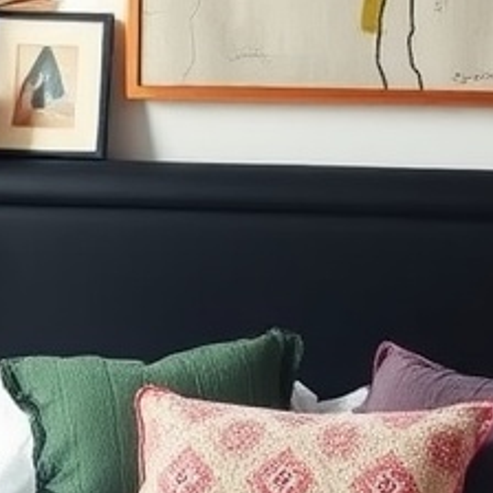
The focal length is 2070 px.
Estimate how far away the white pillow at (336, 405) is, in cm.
374.1
